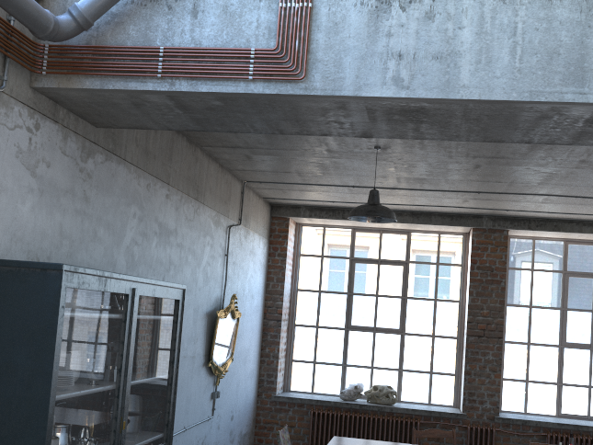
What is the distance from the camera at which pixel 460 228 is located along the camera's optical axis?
513 inches

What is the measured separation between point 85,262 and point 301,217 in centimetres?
726

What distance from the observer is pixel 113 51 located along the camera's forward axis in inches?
200

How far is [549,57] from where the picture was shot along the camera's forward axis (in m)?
4.68

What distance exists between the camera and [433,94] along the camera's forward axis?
4.76 metres

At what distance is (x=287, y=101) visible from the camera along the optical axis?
5062mm

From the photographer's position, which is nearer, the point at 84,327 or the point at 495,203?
the point at 84,327

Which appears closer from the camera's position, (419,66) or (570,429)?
(419,66)

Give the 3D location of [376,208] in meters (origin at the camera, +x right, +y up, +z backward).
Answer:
(0.79, 0.14, -8.12)

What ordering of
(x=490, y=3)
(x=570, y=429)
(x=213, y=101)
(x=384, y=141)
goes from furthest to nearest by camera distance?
(x=570, y=429)
(x=384, y=141)
(x=213, y=101)
(x=490, y=3)

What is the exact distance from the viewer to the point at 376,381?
44.5 ft

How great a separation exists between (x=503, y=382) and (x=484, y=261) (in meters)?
2.07

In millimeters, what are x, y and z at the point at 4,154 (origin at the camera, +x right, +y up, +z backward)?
(-1764, 413, -4890)

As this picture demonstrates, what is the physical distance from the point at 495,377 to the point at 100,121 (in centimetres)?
851

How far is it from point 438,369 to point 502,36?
9435mm

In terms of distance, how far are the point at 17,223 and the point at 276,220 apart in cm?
839

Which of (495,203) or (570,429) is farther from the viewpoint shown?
(570,429)

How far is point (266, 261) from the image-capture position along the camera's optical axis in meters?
13.1

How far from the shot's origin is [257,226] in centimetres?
1234

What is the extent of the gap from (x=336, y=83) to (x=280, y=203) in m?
8.34

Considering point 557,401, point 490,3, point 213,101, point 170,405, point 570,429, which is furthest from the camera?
point 557,401

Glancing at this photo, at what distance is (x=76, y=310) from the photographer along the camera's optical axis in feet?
15.4

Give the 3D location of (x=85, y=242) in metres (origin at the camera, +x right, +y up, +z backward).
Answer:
(-1.60, -0.15, -6.12)
